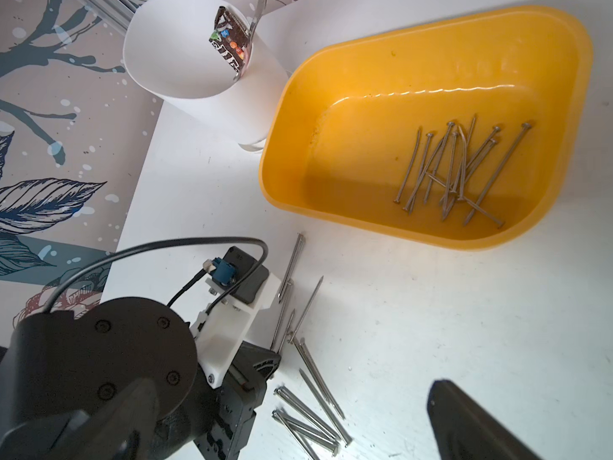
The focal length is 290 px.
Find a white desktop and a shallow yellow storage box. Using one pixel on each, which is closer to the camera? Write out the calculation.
White desktop: pixel (500, 332), depth ≈ 21.1 cm
Shallow yellow storage box: pixel (322, 91), depth ≈ 32.6 cm
Depths: 21.1 < 32.6
Answer: white desktop
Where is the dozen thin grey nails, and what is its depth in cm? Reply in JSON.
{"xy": [451, 165], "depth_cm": 25.1}
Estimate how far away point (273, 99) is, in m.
0.335
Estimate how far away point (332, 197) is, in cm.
31.9
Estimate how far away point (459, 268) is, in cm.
23.5
